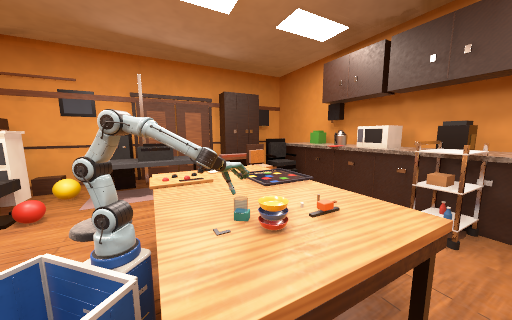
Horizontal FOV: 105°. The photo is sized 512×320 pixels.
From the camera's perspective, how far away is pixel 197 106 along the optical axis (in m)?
5.857

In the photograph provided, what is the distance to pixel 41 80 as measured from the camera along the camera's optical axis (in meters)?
4.322

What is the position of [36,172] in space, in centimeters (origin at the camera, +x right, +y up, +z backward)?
(-493.8, -28.1, -444.8)

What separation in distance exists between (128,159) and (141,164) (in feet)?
2.704

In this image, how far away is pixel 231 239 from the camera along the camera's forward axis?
87.7 centimetres

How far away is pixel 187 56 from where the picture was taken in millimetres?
5192

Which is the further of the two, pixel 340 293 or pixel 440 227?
pixel 440 227

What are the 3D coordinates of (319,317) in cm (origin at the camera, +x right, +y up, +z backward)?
(19.7, -48.8, -61.2)

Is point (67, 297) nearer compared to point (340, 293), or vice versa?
point (340, 293)

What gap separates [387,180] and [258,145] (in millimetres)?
2641

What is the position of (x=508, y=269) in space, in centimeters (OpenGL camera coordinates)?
(227.0, -98.4, -177.7)

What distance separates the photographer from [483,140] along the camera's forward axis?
288.6cm

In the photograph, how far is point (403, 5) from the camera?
3172 mm

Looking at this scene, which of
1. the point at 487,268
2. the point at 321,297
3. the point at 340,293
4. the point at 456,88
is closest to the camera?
the point at 321,297

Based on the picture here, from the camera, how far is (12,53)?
4081 mm

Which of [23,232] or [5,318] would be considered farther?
[23,232]

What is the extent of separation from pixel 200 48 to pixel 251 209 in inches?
187.34

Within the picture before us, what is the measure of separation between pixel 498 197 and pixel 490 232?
0.423m

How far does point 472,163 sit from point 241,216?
2.994 meters

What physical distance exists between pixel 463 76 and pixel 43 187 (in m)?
7.455

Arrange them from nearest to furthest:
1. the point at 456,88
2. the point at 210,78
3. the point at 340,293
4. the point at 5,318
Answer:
1. the point at 340,293
2. the point at 5,318
3. the point at 456,88
4. the point at 210,78

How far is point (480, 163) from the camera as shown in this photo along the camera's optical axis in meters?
2.315

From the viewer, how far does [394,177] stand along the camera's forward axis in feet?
10.328
